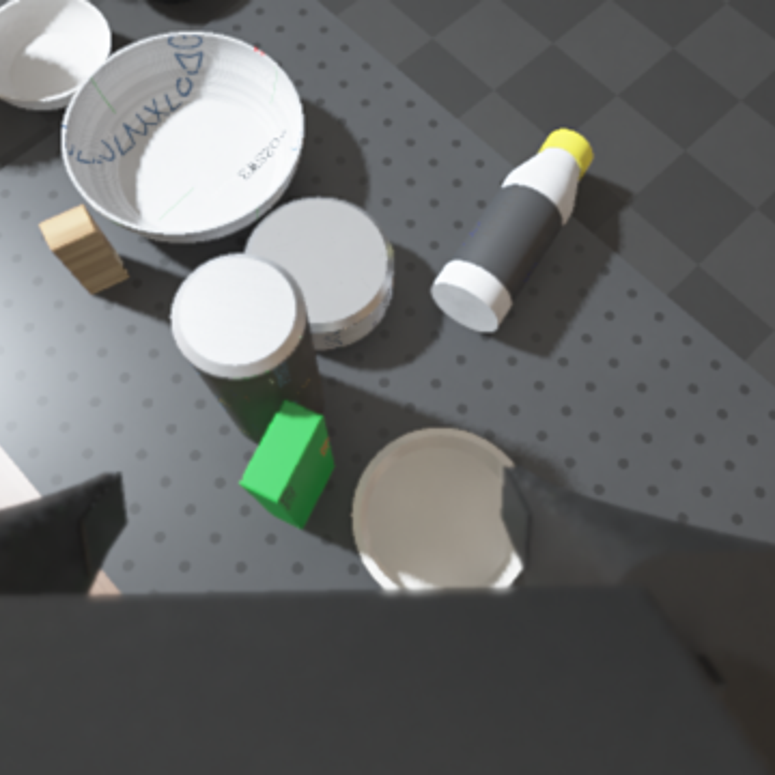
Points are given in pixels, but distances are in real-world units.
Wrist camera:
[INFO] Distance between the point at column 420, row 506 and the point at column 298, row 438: 11.9 centimetres
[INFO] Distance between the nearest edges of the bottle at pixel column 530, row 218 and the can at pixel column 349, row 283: 2.3 centimetres
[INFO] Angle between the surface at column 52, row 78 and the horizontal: 0°
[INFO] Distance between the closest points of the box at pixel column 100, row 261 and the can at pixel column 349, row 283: 7.5 centimetres
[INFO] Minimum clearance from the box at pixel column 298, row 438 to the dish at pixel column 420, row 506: 1.8 centimetres
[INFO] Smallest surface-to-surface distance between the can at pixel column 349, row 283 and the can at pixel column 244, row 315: 0.9 centimetres
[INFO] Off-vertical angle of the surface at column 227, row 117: 89°
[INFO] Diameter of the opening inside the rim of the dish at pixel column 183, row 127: 13.8 centimetres
